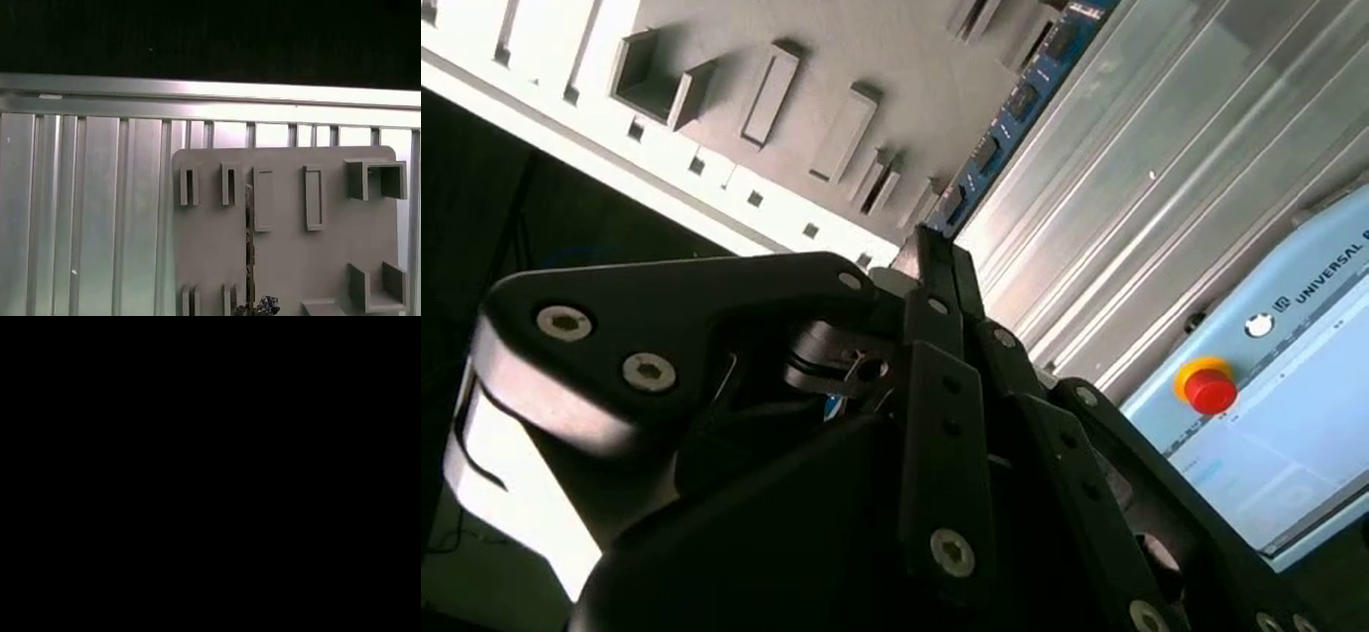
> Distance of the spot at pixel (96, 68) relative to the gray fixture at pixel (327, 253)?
approx. 0.974 metres
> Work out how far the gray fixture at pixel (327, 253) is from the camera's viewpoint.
approx. 0.359 metres
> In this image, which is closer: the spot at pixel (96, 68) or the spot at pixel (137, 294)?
the spot at pixel (137, 294)
